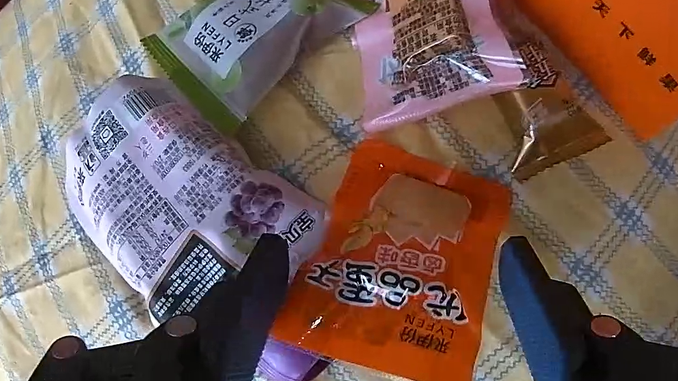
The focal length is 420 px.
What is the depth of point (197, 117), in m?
0.138
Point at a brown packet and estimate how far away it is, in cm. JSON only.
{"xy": [561, 132], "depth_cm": 13.6}
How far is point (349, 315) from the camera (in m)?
0.112
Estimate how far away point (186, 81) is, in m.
0.147
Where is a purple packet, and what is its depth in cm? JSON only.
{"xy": [172, 188], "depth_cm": 12.2}
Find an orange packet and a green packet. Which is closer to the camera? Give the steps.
Orange packet: at (404, 263), depth ~ 12.2 cm
Green packet: at (251, 36), depth ~ 14.7 cm
Depths: 12.2 < 14.7
Closer to the camera: orange packet
